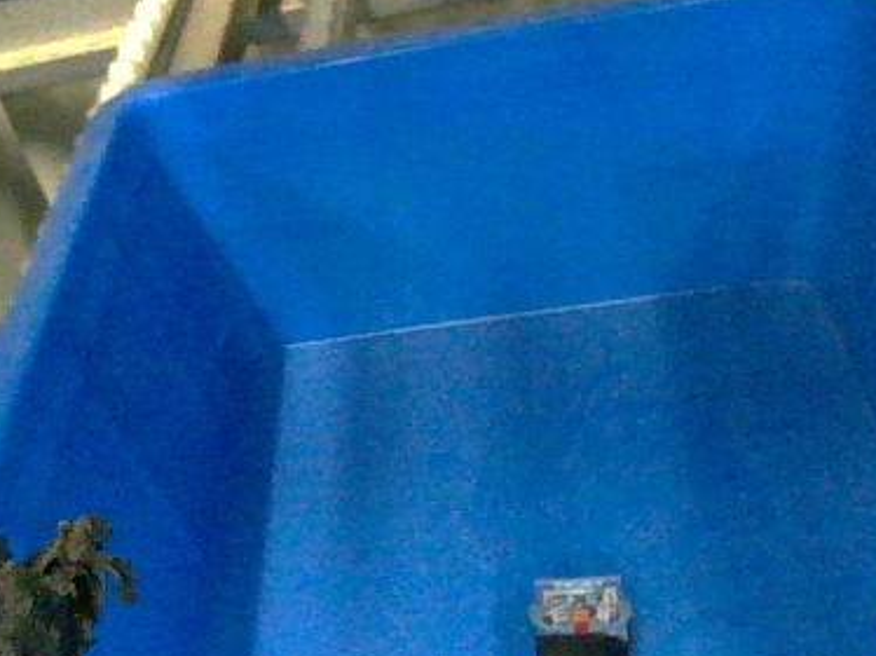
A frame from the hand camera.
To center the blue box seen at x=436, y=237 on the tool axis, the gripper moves 4 mm right and 116 mm down.
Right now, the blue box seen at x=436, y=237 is 388 mm from the gripper tips.
